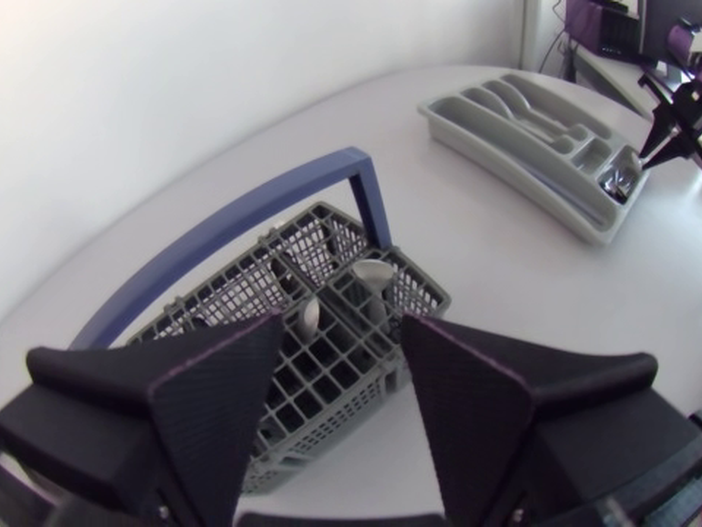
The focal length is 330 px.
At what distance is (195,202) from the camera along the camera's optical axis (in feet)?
1.68

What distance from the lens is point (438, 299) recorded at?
0.22 m

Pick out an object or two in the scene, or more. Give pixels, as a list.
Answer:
- basket (240, 314)

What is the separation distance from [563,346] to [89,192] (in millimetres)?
760

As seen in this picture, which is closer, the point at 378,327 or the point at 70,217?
the point at 378,327

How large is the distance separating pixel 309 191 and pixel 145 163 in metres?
0.52

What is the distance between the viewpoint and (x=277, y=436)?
181 mm

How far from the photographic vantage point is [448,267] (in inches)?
14.66

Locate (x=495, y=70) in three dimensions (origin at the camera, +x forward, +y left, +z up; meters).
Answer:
(0.685, -0.374, 0.482)

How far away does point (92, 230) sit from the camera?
1.664ft

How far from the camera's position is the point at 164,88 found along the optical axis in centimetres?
45.5

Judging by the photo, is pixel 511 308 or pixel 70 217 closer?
pixel 511 308

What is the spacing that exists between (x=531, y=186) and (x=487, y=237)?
0.313ft

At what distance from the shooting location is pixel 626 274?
1.048 ft

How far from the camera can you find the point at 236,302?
254 mm

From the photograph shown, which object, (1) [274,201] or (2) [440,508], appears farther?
(2) [440,508]

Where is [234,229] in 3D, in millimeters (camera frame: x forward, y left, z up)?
(151, 55, 16)

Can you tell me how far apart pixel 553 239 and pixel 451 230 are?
0.457 feet
